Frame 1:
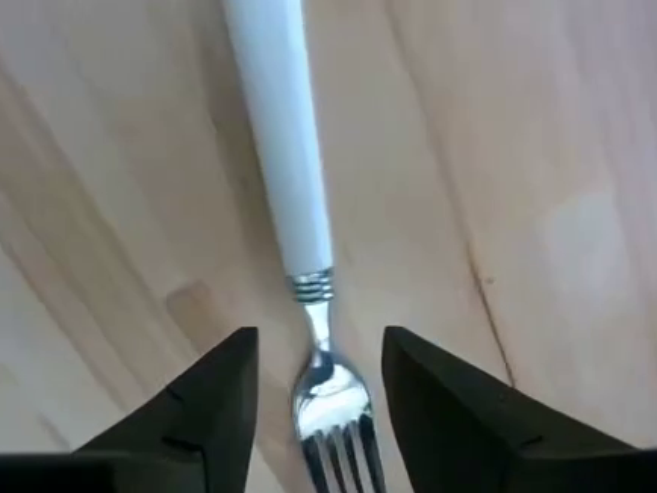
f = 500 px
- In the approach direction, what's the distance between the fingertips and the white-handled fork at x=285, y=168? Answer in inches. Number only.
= 1.1
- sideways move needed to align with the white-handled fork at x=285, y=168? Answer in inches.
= left by 0.4
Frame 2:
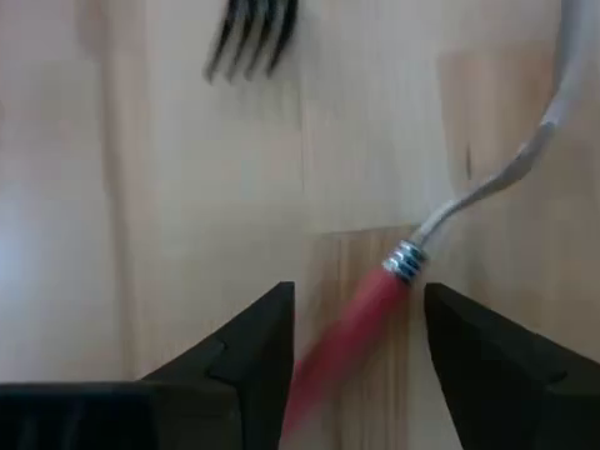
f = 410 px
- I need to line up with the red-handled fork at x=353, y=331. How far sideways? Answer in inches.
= left by 0.1
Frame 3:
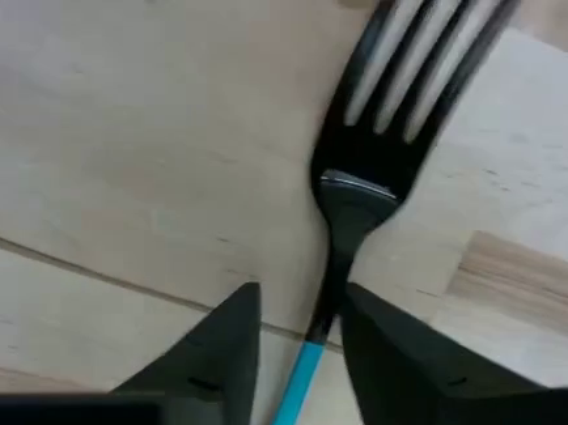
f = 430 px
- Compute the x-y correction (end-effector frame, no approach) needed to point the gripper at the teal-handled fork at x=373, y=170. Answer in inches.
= right by 0.4 and up by 1.5
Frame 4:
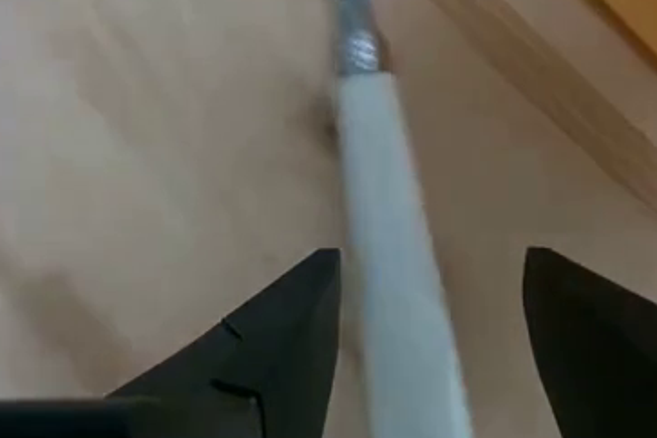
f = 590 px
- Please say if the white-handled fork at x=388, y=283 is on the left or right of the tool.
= left
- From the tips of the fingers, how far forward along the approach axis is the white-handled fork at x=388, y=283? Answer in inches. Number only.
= 0.2
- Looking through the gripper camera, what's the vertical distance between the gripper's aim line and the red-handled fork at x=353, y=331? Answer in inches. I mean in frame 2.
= down by 0.3
